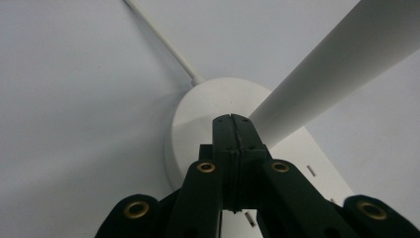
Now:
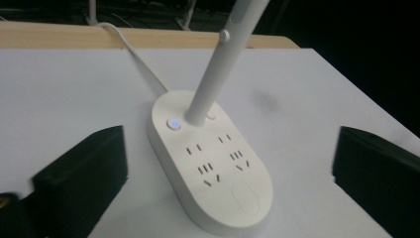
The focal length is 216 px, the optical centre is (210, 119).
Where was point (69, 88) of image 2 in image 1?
[13, 83]
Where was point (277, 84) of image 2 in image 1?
hidden
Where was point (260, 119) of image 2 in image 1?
[333, 111]
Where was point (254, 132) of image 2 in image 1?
[328, 135]
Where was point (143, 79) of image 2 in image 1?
[149, 54]
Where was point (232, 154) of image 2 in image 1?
hidden
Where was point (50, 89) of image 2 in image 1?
out of view
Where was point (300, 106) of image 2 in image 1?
[382, 82]
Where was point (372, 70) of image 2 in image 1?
out of view
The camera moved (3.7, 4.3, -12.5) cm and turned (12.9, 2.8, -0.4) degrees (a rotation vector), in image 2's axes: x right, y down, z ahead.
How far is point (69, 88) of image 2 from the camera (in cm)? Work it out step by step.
In image 1: (13, 83)
Lens distortion: small
Without the rotation = (13, 83) rotated by (-12.9, -2.8, 0.4) degrees = (-4, 130)
Disparity in x = -4 - 69 = -73 px
Pixels from centre = -4 - 210 = -214 px
Depth = (focal length × move right - pixels from centre × move ahead) / disparity = (216 × 3.7 - (-214) × (-12.5)) / (-73) = (799.2 - 2675) / (-73) = -1875.8 / (-73) = 25.7 cm
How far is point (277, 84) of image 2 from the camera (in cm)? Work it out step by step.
In image 1: hidden, so can't triangulate
Depth ≈ 44.6 cm
